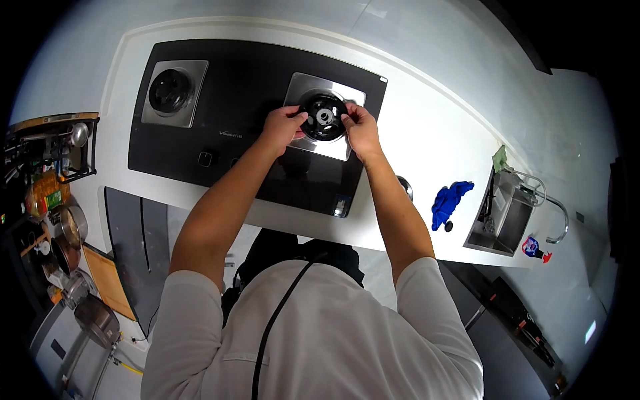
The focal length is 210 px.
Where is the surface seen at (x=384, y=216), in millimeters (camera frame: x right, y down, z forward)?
(148, 14, 398)

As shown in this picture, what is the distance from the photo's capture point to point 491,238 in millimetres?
965

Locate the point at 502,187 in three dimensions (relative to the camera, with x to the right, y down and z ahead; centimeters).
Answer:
(114.2, -13.2, 81.5)

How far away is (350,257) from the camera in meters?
0.744

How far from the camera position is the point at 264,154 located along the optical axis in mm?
375

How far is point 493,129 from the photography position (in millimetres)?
529

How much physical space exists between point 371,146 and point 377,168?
52 millimetres

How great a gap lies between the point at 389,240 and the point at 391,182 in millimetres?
117

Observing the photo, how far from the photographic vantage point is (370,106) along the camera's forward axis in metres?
0.486

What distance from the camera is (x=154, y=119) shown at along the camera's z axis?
42.1 cm

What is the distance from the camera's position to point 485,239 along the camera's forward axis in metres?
0.955

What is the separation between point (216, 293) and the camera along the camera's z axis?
0.243 meters

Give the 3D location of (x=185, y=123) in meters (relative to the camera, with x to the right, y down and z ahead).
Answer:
(-0.346, -0.235, 0.448)

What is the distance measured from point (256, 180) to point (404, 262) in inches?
12.64

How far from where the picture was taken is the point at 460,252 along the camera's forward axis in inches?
29.09
